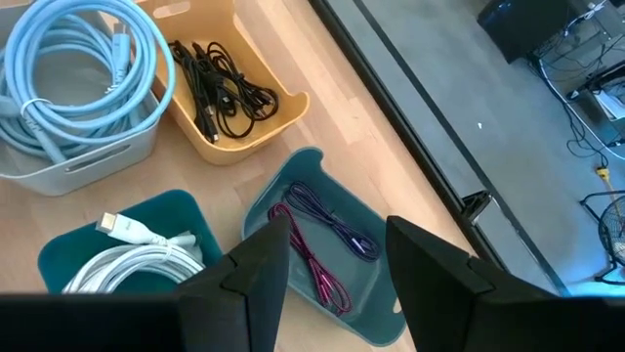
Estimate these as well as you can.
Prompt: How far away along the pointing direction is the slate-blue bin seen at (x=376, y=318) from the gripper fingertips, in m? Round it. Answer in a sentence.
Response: Along the tool axis, the slate-blue bin seen at (x=376, y=318) sits beyond the tool tip by 0.19 m.

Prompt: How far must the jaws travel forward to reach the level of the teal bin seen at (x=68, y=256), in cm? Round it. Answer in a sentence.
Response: Along where the gripper points, the separation between its tips and the teal bin seen at (x=68, y=256) is 13 cm.

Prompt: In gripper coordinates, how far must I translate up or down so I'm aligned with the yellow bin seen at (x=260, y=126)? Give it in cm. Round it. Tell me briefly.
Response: You'd move 4 cm down.

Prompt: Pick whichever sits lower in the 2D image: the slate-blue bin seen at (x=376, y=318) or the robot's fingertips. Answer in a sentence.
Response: The slate-blue bin seen at (x=376, y=318) is lower in the 2D image.

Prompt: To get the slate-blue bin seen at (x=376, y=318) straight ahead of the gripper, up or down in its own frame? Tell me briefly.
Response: Move the gripper down.

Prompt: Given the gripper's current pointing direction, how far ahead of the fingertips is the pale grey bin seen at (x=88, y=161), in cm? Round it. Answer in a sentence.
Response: Counting only the direction the gripper points, the pale grey bin seen at (x=88, y=161) is ahead of the jaw tips by 19 cm.

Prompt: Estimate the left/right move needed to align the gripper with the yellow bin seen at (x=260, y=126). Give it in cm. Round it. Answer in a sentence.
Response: The arm's lateral step to align the jaws with the yellow bin seen at (x=260, y=126) is 8 cm left.

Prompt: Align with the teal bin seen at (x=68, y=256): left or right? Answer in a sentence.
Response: From the hand's current position, the teal bin seen at (x=68, y=256) is to the left.

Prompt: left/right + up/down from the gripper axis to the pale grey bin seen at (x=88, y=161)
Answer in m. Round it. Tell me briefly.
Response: Go 0.22 m left and 0.04 m down.

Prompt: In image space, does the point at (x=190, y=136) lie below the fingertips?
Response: No.

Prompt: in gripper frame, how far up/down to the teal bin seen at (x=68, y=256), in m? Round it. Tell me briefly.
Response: Move 0.10 m down.

